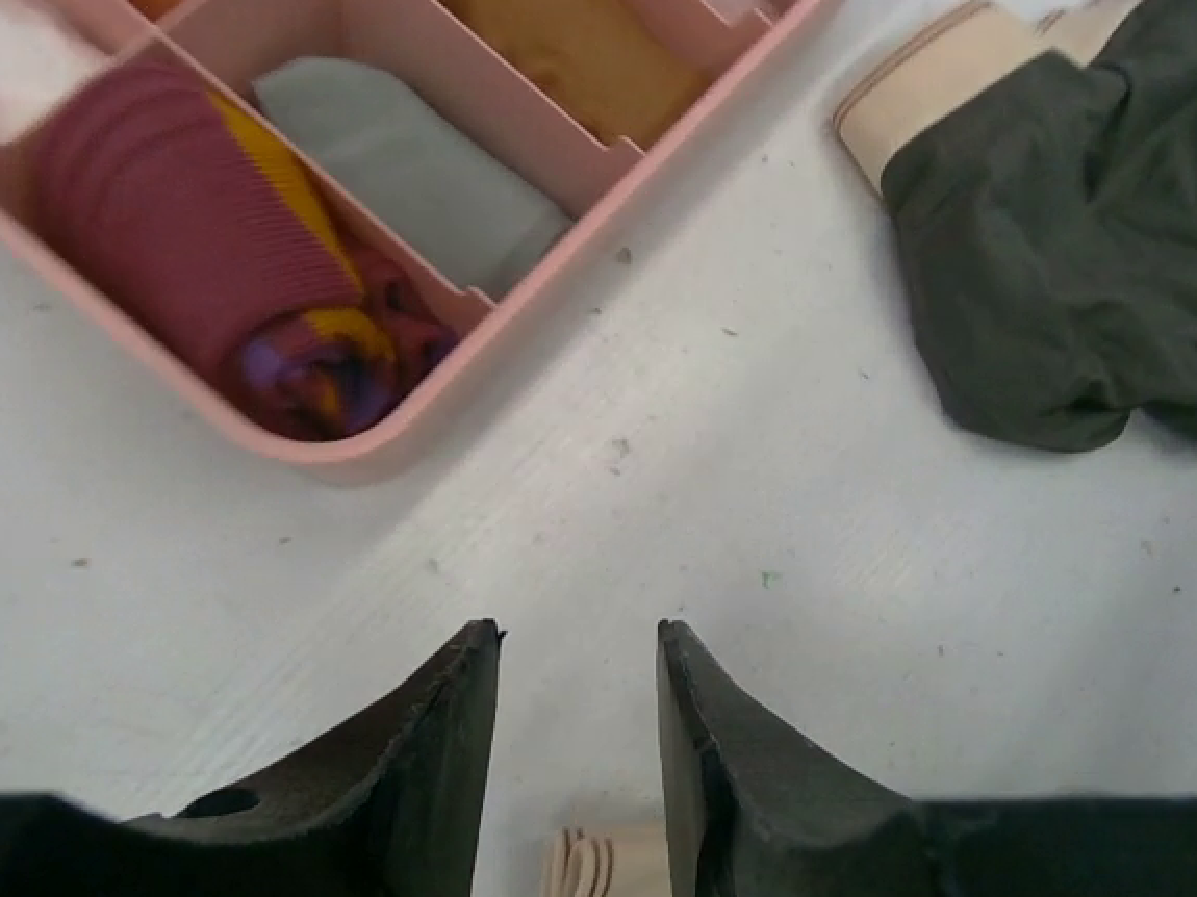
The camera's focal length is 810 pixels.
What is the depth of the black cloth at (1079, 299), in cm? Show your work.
True span: about 13.9 cm
Edges: (1079, 67), (1079, 450)
Span in pixels = 450 - 67 = 383 px
Depth = focal length * true span / span in pixels = 810 * 13.9 / 383 = 29.4 cm
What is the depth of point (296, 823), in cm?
6.4
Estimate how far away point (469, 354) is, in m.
0.185
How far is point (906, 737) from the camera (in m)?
0.282
